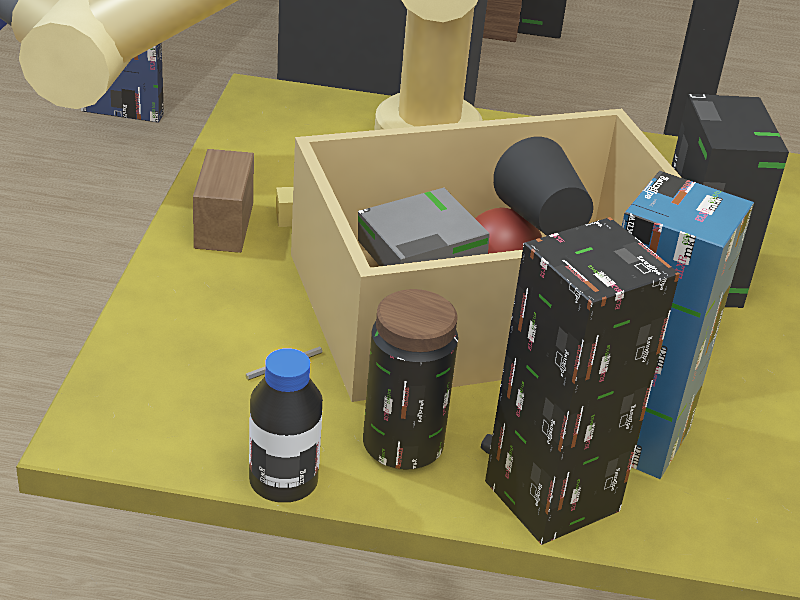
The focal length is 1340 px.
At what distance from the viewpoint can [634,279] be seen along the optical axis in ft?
2.698

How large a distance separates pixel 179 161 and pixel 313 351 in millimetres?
1963

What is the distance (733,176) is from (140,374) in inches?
19.75

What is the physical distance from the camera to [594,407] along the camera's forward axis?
0.866 meters

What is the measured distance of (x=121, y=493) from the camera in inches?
37.46

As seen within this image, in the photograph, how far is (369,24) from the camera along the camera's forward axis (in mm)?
2697

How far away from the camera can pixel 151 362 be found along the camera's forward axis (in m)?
1.051

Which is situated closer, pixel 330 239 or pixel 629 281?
pixel 629 281

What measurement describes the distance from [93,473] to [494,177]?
16.21 inches

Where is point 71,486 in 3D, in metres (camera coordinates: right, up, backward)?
(-0.235, -0.133, -0.955)

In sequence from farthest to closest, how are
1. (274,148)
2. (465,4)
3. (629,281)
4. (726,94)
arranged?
(726,94) → (274,148) → (465,4) → (629,281)

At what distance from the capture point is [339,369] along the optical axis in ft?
3.471

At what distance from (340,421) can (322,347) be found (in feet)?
0.292

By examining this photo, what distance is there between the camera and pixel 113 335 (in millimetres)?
1074

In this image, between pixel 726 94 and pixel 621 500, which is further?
pixel 726 94

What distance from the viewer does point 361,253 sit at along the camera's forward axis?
98.3cm

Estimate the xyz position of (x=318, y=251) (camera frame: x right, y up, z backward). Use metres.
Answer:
(-0.066, 0.039, -1.078)
